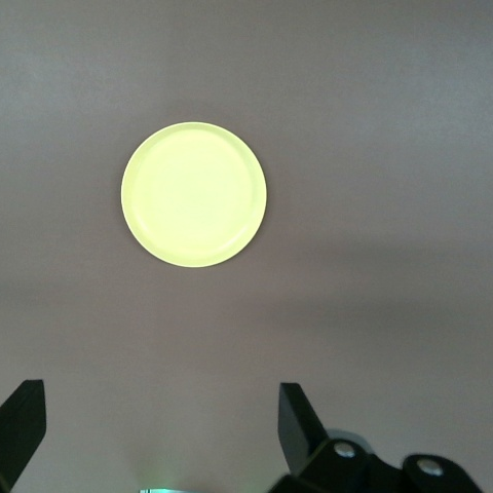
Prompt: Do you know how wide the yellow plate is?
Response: Something like 18.6 cm.

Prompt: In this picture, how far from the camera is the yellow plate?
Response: It's roughly 51.9 cm from the lens.

